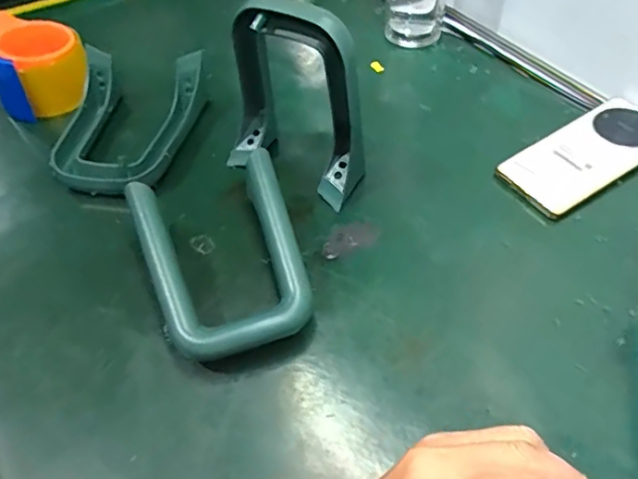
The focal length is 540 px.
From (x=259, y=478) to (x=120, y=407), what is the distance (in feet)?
0.365

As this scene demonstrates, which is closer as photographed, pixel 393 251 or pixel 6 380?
pixel 6 380

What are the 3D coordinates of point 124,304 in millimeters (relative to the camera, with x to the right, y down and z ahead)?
(-156, 52, 430)

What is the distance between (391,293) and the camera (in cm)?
42.6

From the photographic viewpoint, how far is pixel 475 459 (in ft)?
0.811

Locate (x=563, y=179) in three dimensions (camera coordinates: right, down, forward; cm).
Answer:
(21.9, -5.3, 48.1)

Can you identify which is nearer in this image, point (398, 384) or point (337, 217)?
point (398, 384)

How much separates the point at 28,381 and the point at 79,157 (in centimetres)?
22.5

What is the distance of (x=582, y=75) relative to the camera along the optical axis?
0.679 meters

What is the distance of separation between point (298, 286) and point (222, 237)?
11.2 cm

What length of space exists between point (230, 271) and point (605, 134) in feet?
1.221

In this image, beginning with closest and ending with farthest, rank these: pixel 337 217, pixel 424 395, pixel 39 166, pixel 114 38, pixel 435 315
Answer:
pixel 424 395, pixel 435 315, pixel 337 217, pixel 39 166, pixel 114 38

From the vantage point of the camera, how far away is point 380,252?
1.481 feet

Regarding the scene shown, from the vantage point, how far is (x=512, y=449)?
25.1 centimetres

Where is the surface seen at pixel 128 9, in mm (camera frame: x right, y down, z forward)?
(-265, -318, 744)

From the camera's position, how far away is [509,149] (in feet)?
1.705

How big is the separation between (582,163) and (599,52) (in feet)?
0.860

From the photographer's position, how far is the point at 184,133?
0.552m

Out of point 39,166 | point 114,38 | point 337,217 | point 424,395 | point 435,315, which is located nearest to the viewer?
point 424,395

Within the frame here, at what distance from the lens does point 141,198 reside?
44.0cm

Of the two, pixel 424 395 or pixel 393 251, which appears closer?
pixel 424 395

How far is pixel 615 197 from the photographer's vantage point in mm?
475

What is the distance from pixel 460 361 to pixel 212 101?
383 mm
